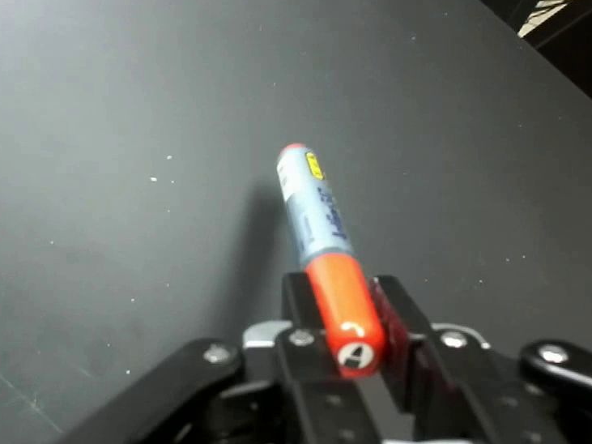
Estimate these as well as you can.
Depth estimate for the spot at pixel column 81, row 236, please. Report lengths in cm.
24.5 centimeters
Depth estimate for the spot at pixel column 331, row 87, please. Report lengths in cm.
31.1 centimeters
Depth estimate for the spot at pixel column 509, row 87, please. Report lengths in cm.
35.7 centimeters
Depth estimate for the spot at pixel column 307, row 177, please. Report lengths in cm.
22.7 centimeters
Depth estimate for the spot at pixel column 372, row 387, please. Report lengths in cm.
28.0 centimeters
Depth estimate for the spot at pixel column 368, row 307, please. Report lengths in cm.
15.7 centimeters
